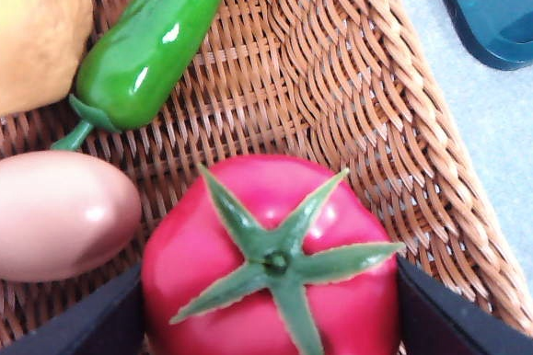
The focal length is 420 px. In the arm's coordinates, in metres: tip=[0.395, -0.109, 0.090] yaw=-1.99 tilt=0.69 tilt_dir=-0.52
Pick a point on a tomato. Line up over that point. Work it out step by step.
Tomato: pixel (275, 317)
Spot straight below the gripper: (276, 270)
Offset right in the image ≈ -0.002 m
Offset up in the image ≈ -0.013 m
Image right, in the arm's axes = (cos(yaw), sin(yaw)) = (cos(-1.99), sin(-1.99)) = (-0.407, -0.913)
Image up, in the arm's axes = (-sin(yaw), cos(yaw)) = (0.913, -0.407)
Move = offset right × image right + offset up × image up = -0.002 × (-0.407, -0.913) + (-0.013) × (0.913, -0.407) = (-0.011, 0.007) m
Target = tip + move = (0.395, -0.109) + (-0.011, 0.007) = (0.384, -0.102) m
Length of the move = √((-0.011)² + 0.007²) = 0.013 m
Lined up already (within 0.02 m)? 0.013 < 0.02, so yes
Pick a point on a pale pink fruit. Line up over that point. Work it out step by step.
Pale pink fruit: pixel (50, 215)
Spot straight below the gripper: (276, 270)
Offset right in the image ≈ -0.070 m
Offset up in the image ≈ 0.018 m
Image right, in the arm's axes = (cos(yaw), sin(yaw)) = (cos(-1.99), sin(-1.99)) = (-0.407, -0.913)
Image up, in the arm's axes = (-sin(yaw), cos(yaw)) = (0.913, -0.407)
Move = offset right × image right + offset up × image up = -0.070 × (-0.407, -0.913) + 0.018 × (0.913, -0.407) = (0.045, 0.057) m
Target = tip + move = (0.395, -0.109) + (0.045, 0.057) = (0.440, -0.052) m
Length of the move = √(0.045² + 0.057²) = 0.073 m
Lined up already (within 0.02 m)? 0.073 ≥ 0.02, so no
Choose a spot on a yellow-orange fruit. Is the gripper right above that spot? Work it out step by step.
Yellow-orange fruit: pixel (22, 26)
Spot straight below the gripper: (276, 270)
Offset right in the image ≈ -0.082 m
Offset up in the image ≈ 0.076 m
Image right, in the arm's axes = (cos(yaw), sin(yaw)) = (cos(-1.99), sin(-1.99)) = (-0.407, -0.913)
Image up, in the arm's axes = (-sin(yaw), cos(yaw)) = (0.913, -0.407)
Move = offset right × image right + offset up × image up = -0.082 × (-0.407, -0.913) + 0.076 × (0.913, -0.407) = (0.103, 0.044) m
Target = tip + move = (0.395, -0.109) + (0.103, 0.044) = (0.498, -0.065) m
Length of the move = √(0.103² + 0.044²) = 0.112 m
Lined up (within 0.02 m)? 0.112 ≥ 0.02, so no
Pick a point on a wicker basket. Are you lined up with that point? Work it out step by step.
Wicker basket: pixel (340, 69)
Spot straight below the gripper: (276, 270)
Offset right in the image ≈ 0.027 m
Offset up in the image ≈ 0.079 m
Image right, in the arm's axes = (cos(yaw), sin(yaw)) = (cos(-1.99), sin(-1.99)) = (-0.407, -0.913)
Image up, in the arm's axes = (-sin(yaw), cos(yaw)) = (0.913, -0.407)
Move = offset right × image right + offset up × image up = 0.027 × (-0.407, -0.913) + 0.079 × (0.913, -0.407) = (0.061, -0.057) m
Target = tip + move = (0.395, -0.109) + (0.061, -0.057) = (0.456, -0.166) m
Length of the move = √(0.061² + (-0.057)²) = 0.083 m
Lined up (within 0.02 m)? 0.083 ≥ 0.02, so no
